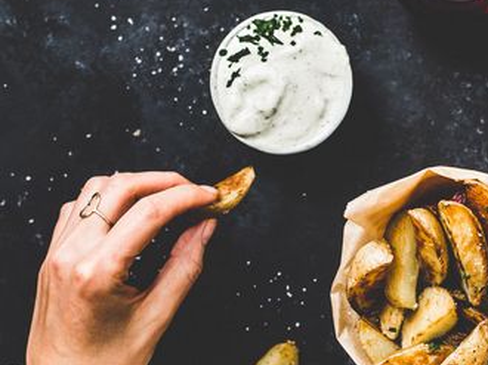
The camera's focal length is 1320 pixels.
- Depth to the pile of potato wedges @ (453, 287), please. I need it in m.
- 0.796 meters
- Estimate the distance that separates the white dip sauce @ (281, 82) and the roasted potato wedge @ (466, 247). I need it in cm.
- 16.0 centimeters
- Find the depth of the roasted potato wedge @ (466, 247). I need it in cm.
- 76.1 centimeters
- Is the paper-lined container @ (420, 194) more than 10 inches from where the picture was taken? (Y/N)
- Y
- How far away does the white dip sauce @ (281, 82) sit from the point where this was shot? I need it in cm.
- 82.4 centimeters
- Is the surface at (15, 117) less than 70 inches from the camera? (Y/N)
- Y
